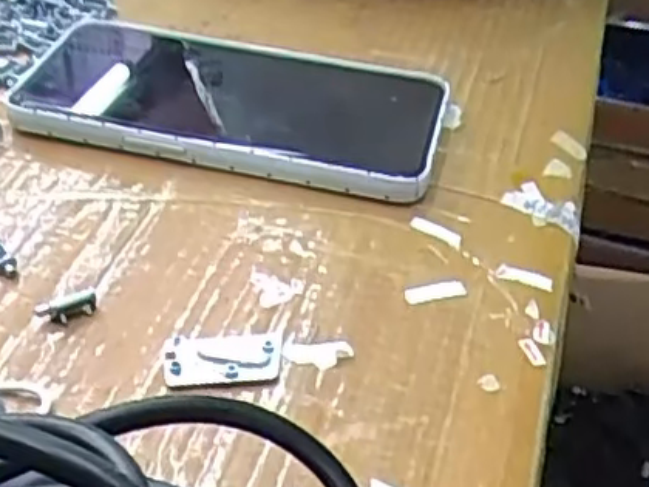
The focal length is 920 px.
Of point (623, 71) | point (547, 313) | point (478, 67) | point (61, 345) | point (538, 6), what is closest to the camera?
point (61, 345)

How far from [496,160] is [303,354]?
13.2cm

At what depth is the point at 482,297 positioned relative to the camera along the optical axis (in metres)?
0.303

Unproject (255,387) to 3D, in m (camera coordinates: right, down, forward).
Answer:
(-0.020, 0.041, 0.265)

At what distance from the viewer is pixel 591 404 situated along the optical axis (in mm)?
901

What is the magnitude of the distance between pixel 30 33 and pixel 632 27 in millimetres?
621

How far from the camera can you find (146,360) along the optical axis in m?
0.271

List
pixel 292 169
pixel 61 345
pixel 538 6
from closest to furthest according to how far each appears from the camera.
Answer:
1. pixel 61 345
2. pixel 292 169
3. pixel 538 6

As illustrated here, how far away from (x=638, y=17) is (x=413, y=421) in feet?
2.268

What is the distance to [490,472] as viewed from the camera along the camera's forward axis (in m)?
0.253

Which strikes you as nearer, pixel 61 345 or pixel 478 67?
pixel 61 345

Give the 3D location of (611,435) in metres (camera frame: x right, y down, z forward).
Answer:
(0.265, 0.177, 0.872)

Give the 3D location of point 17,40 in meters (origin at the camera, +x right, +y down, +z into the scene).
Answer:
(-0.136, -0.090, 0.404)

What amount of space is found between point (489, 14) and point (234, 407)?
0.326 m

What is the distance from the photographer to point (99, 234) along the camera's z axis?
31.3 cm

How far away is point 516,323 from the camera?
29.7 cm

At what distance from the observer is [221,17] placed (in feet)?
1.439

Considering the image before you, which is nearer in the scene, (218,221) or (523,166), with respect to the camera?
(218,221)

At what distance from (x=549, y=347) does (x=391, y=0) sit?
22.9cm

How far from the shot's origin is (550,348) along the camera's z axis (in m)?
0.291

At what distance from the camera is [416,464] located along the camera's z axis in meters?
0.252

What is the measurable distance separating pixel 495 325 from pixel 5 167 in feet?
0.613
